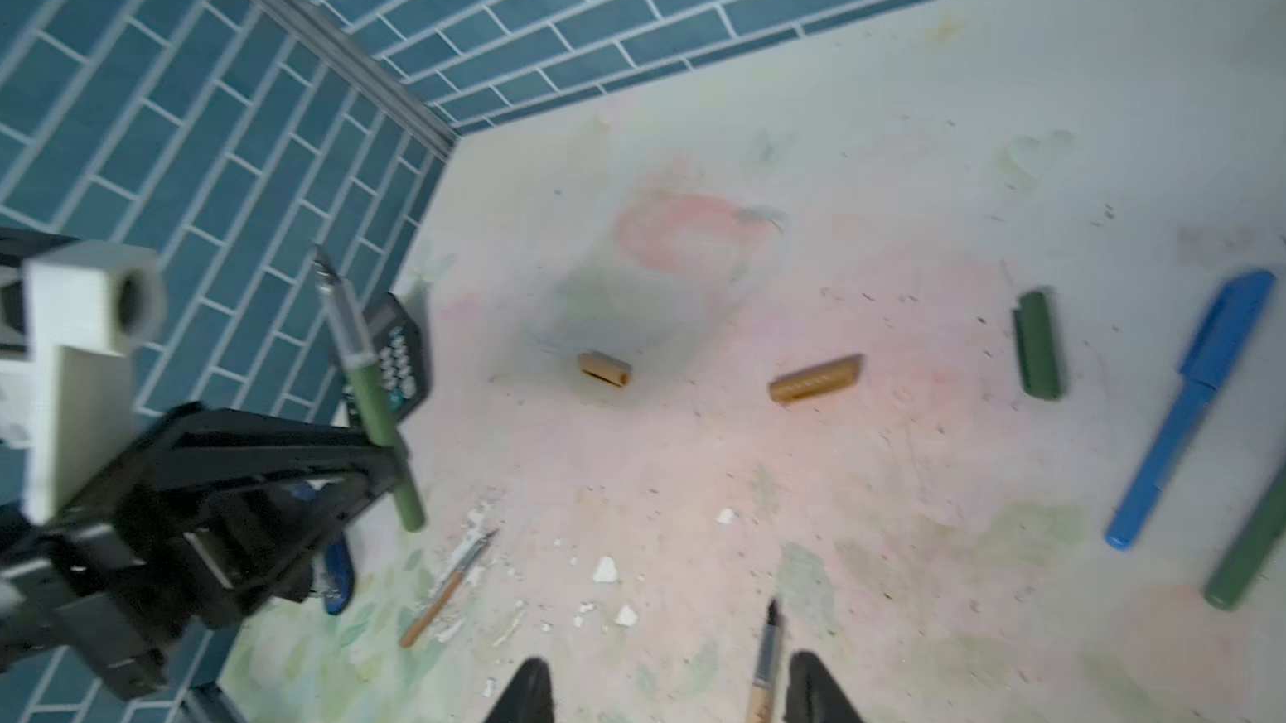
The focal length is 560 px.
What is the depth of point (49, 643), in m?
0.180
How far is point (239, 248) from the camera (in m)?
0.662
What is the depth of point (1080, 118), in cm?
34.3
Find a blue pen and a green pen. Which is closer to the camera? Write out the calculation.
Blue pen: at (1240, 303), depth ≈ 26.1 cm
Green pen: at (1229, 579), depth ≈ 23.2 cm
Compare the depths: 23.2 < 26.1
Closer: green pen
